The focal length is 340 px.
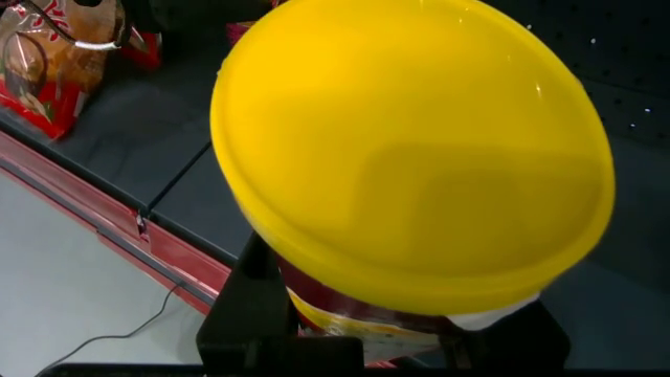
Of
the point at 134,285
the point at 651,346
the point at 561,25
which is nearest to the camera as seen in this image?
the point at 651,346

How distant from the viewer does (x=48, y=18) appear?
1.154 ft

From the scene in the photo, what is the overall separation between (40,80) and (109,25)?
0.095 meters

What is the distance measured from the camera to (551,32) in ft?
1.010

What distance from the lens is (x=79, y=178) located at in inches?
14.11

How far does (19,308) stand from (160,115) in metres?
1.346

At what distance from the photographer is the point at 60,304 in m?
1.233

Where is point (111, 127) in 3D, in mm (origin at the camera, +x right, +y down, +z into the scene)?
(-256, -76, 398)

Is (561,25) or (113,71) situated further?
(113,71)

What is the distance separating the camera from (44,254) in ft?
4.356

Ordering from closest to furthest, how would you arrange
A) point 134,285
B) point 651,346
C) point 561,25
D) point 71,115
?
point 651,346 → point 561,25 → point 71,115 → point 134,285

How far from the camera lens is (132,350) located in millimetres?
1140

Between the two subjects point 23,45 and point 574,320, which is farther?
point 23,45

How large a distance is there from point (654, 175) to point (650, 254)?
8.5 centimetres

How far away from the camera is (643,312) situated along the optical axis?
0.254m

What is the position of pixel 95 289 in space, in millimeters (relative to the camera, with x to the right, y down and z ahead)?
(-853, 348, 1241)

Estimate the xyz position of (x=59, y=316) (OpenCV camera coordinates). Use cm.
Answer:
(-96.0, 43.4, 121.4)

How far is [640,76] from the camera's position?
0.300m

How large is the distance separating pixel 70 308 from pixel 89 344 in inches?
6.22

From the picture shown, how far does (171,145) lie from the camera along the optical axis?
0.374 metres

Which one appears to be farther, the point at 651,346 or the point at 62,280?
the point at 62,280

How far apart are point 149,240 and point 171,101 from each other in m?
0.180

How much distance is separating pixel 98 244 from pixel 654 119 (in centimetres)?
157.8
